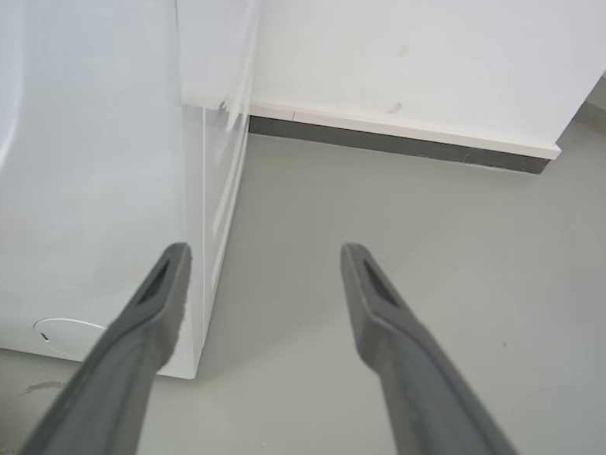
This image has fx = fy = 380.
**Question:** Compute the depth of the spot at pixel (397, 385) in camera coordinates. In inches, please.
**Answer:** 3.0 inches, roughly.

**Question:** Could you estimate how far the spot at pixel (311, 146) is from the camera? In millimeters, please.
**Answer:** That's 905 millimeters.

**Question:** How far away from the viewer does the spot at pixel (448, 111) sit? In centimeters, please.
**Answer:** Its depth is about 85.2 centimeters.

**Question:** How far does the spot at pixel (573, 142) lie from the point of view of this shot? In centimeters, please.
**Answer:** Close to 110.2 centimeters.

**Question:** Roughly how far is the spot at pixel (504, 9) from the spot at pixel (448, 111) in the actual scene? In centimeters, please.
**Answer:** Somewhere around 20.3 centimeters.

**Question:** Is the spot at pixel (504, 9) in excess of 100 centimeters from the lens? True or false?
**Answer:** false

